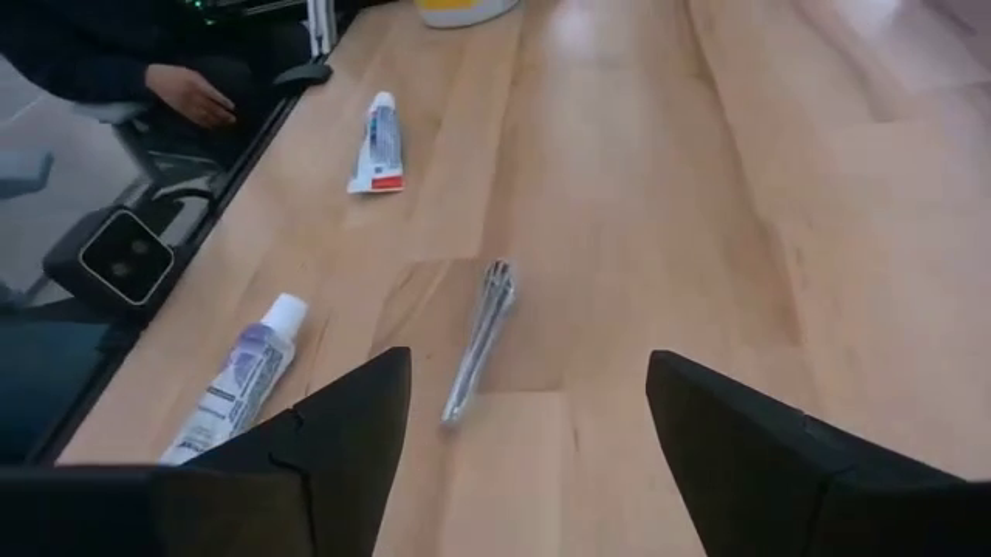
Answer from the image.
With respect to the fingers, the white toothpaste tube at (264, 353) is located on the left.
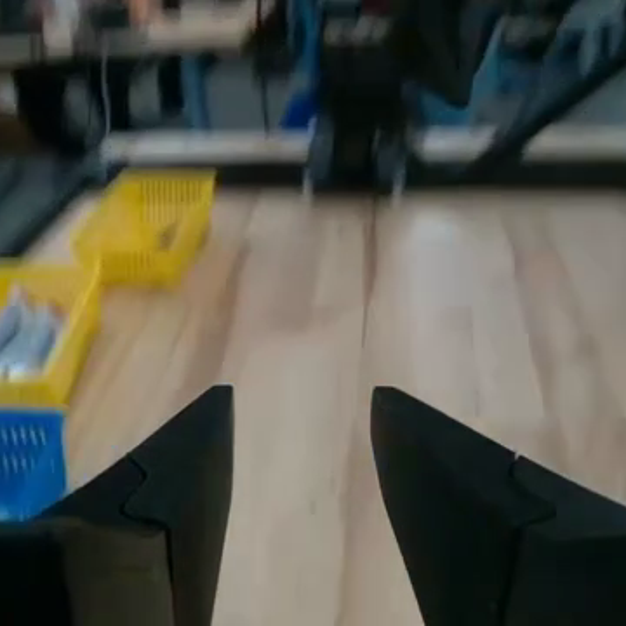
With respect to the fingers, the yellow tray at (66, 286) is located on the left.
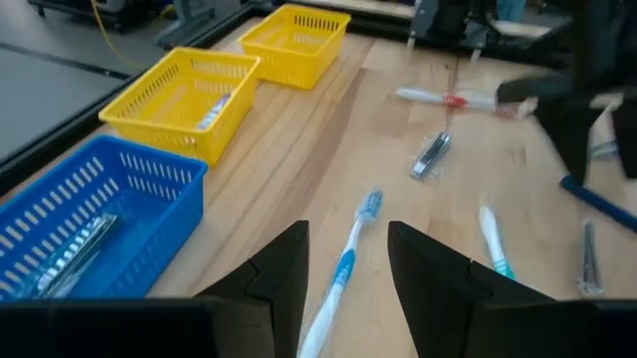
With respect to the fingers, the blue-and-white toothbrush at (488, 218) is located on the right.
